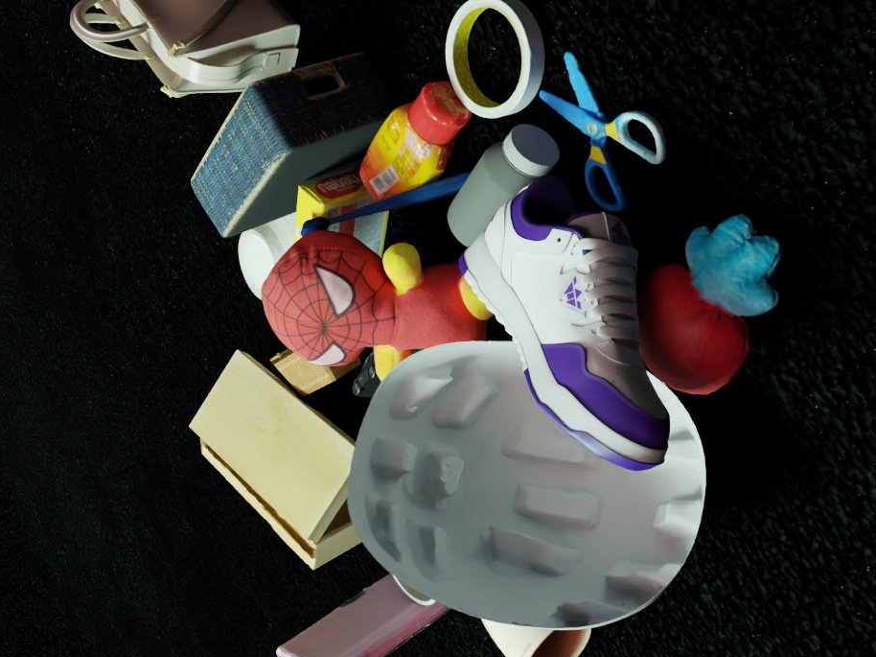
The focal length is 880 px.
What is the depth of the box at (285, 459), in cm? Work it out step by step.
Opposite edges: (213, 386), (359, 542)
Actual size parallel to the image plane ~ 26.7 cm
Apparent size = sqrt((359 - 213)**2 + (542 - 386)**2) = 214 px
Distance from the camera = focal length * actual size / apparent size = 880 * 26.7 / 214 = 109.8 cm
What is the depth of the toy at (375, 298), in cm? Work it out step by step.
Opposite edges: (263, 310), (461, 273)
Actual size parallel to the image plane ~ 18.4 cm
Apparent size = sqrt((461 - 263)**2 + (310 - 273)**2) = 201 px
Distance from the camera = focal length * actual size / apparent size = 880 * 18.4 / 201 = 80.6 cm
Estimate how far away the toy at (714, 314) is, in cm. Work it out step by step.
Opposite edges: (706, 227), (706, 395)
Actual size parallel to the image plane ~ 11.8 cm
Apparent size = 395 - 227 = 168 px
Distance from the camera = focal length * actual size / apparent size = 880 * 11.8 / 168 = 61.8 cm
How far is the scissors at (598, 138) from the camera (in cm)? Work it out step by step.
Opposite edges: (563, 60), (665, 142)
Actual size parallel to the image plane ~ 9.7 cm
Apparent size = sqrt((665 - 563)**2 + (142 - 60)**2) = 131 px
Distance from the camera = focal length * actual size / apparent size = 880 * 9.7 / 131 = 65.2 cm
